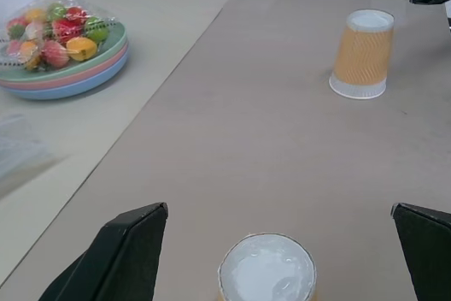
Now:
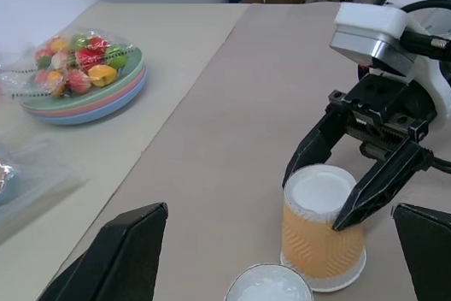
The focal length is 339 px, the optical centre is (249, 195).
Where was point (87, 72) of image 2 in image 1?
[65, 44]
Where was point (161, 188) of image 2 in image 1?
[144, 166]
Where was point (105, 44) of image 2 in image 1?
[85, 14]
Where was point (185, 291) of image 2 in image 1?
[170, 270]
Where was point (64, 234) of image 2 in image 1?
[37, 212]
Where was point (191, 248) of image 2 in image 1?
[177, 227]
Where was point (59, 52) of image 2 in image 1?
[34, 21]
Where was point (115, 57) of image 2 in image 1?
[96, 30]
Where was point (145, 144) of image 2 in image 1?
[127, 120]
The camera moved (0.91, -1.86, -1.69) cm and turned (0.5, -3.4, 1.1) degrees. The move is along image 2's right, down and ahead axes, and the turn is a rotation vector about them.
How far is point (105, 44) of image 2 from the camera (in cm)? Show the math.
In image 1: (85, 14)
Lens distortion: small
Without the rotation = (85, 14) rotated by (-0.5, 3.4, -1.1) degrees = (107, 25)
Disparity in y = 25 - 44 = -19 px
Pixels from centre = 25 - 195 = -170 px
Depth = (focal length * move down - pixels from centre * move ahead) / disparity = (339 * (-1.86) - (-170) * (-1.69)) / (-19) = (-630.54 - 287.3) / (-19) = -917.84 / (-19) = 48.3 cm
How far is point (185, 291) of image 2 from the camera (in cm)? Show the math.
In image 1: (170, 270)
Lens distortion: small
Without the rotation = (170, 270) rotated by (-0.5, 3.4, -1.1) degrees = (192, 274)
Disparity in y = 274 - 291 = -17 px
Pixels from centre = 274 - 195 = 79 px
Depth = (focal length * move down - pixels from centre * move ahead) / disparity = (339 * (-1.86) - 79 * (-1.69)) / (-17) = (-630.54 - (-133.51)) / (-17) = -497.03 / (-17) = 29.2 cm
